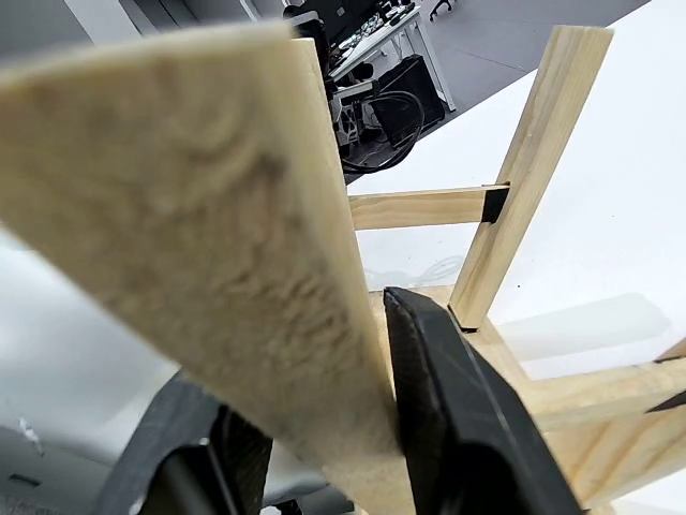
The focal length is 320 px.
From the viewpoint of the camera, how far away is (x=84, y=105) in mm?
69

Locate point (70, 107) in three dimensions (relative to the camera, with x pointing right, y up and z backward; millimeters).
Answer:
(-58, 37, -70)

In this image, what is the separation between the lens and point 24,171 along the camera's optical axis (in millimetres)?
73

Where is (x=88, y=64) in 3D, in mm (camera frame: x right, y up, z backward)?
(-50, 43, -65)

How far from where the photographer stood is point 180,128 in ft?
0.250

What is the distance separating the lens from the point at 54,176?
74 mm

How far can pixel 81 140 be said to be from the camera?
0.076 meters

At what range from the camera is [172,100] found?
0.236 feet

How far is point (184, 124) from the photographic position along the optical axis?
76mm

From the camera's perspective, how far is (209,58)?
2.71 inches

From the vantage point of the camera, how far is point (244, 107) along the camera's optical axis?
0.253 feet
